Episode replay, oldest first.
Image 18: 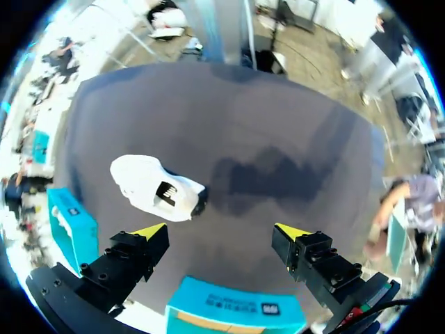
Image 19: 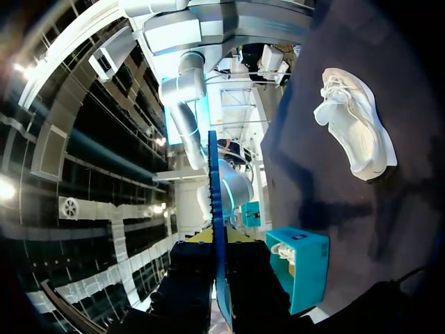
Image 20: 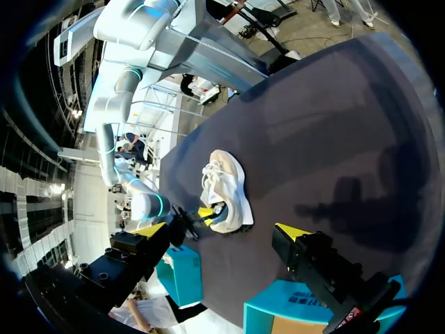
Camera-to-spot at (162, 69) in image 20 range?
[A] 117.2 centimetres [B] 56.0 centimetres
[B]
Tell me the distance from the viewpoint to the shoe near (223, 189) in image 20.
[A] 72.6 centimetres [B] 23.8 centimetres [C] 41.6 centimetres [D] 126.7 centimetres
[C]
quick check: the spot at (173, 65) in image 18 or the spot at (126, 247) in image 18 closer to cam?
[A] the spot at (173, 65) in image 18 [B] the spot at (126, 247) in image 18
[B]
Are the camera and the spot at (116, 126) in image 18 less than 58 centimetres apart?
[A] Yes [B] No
[A]
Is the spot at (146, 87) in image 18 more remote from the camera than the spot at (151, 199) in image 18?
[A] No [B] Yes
[B]
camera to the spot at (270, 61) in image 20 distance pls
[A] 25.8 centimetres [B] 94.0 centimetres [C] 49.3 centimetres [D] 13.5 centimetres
[B]
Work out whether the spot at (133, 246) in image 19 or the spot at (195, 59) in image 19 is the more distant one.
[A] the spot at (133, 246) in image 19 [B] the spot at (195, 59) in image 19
[A]
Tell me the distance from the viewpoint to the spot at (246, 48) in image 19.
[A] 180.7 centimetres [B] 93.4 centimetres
[A]
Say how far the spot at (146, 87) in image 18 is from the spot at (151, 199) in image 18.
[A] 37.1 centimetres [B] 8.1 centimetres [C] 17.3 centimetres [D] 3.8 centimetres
[A]
